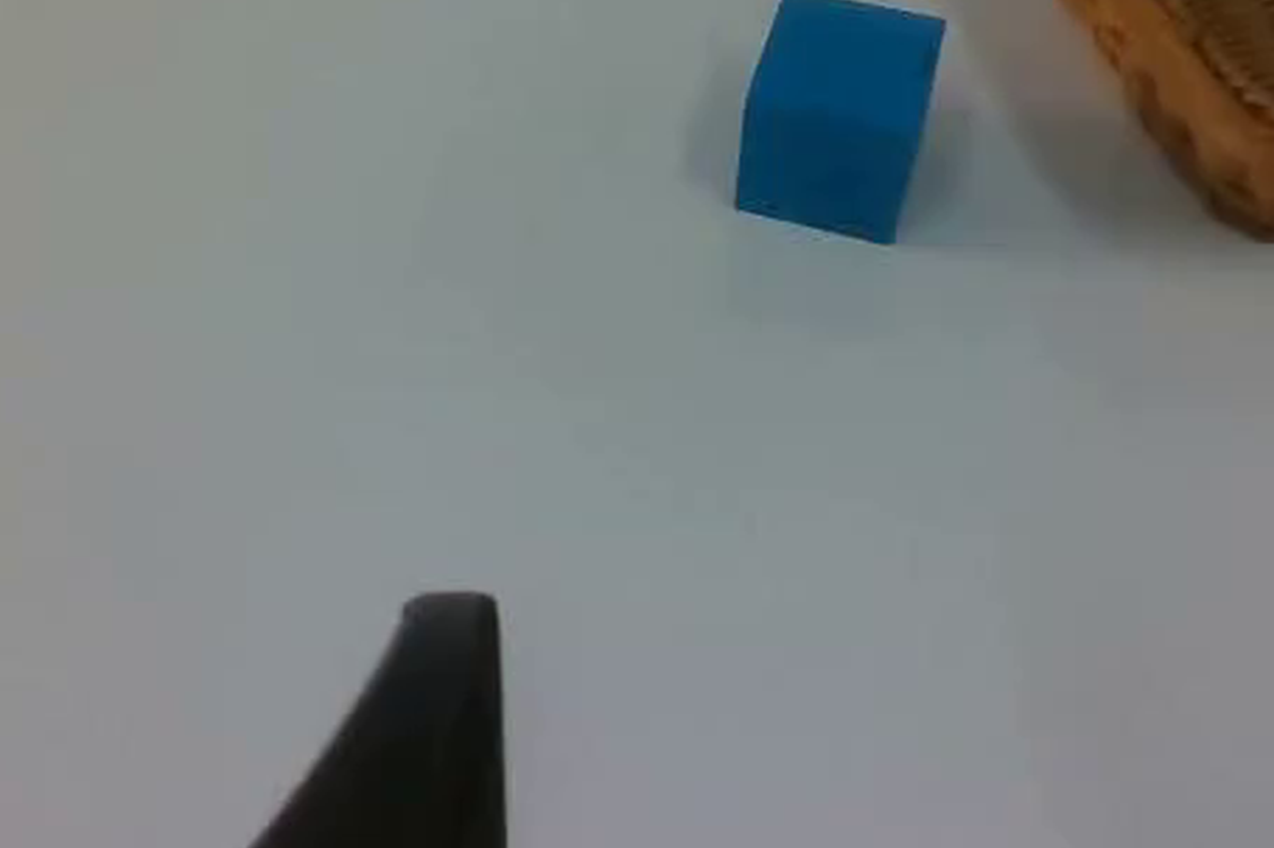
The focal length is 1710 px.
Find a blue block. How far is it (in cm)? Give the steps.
Pixel: (841, 85)
Edge pixels: (808, 225), (860, 5)
Apparent size = √((860 − 808)² + (225 − 5)²) = 226 px
True size ≈ 6.8 cm
Depth = focal length × true size ÷ apparent size = 1710 × 6.8 ÷ 226 = 51.5 cm
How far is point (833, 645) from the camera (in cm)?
42.8
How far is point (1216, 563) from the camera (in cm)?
44.2
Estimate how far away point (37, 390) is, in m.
0.48
